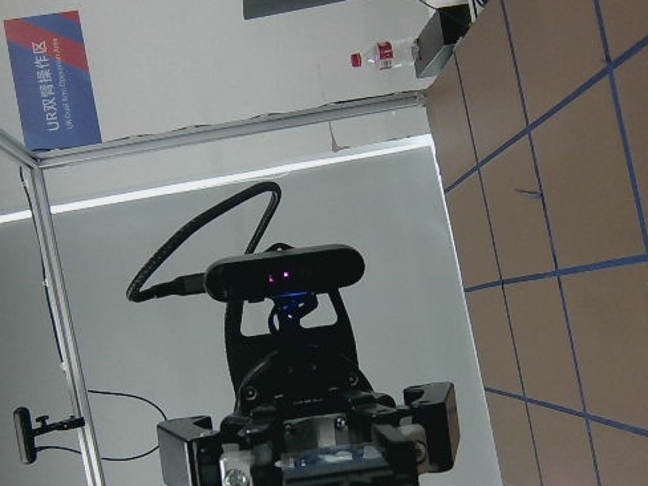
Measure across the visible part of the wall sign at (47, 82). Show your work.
Real size ~ 29.7 cm
Endpoints: (15, 88), (89, 75)
Size in pixels = sqrt((89 - 15)**2 + (88 - 75)**2) = 75 px
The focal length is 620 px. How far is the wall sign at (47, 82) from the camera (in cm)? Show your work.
Distance from the camera = focal length * real size / size in pixels = 620 * 29.7 / 75 = 245.5 cm
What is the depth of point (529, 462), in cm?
128.2
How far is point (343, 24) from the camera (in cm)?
257.3
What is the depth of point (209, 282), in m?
0.351
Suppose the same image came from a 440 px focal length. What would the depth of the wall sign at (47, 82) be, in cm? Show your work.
Distance from the camera = focal length * real size / size in pixels = 440 * 29.7 / 75 = 174.2 cm
